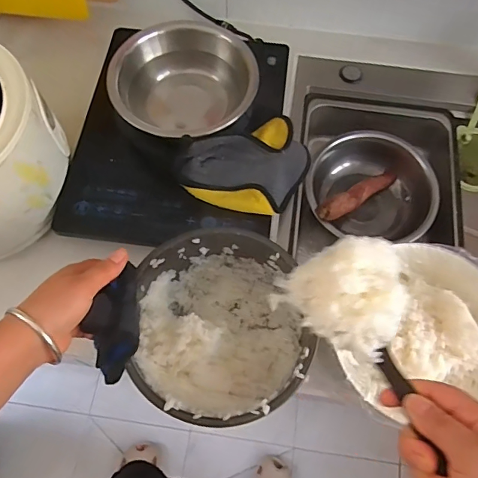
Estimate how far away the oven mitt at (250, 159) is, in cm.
58.3
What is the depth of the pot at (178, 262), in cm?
49.6
